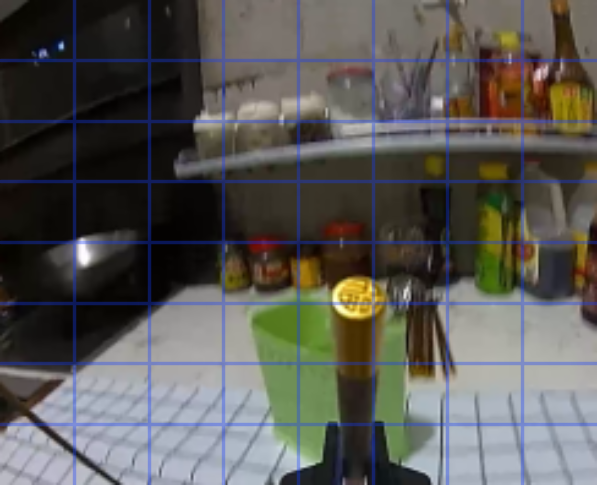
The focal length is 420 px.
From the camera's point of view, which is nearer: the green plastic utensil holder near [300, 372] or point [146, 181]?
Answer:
The green plastic utensil holder near [300, 372]
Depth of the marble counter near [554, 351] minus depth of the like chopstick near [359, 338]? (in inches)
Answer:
16.8 inches
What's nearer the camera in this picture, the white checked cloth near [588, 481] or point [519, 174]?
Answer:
The white checked cloth near [588, 481]
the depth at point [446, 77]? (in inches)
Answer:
26.7 inches
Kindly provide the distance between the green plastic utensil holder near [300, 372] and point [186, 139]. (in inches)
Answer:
27.3 inches
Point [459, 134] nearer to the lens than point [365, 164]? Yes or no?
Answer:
Yes
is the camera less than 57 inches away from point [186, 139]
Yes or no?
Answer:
Yes
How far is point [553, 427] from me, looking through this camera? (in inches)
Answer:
13.5 inches
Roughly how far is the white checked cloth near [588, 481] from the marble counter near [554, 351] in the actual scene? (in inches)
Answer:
10.3 inches
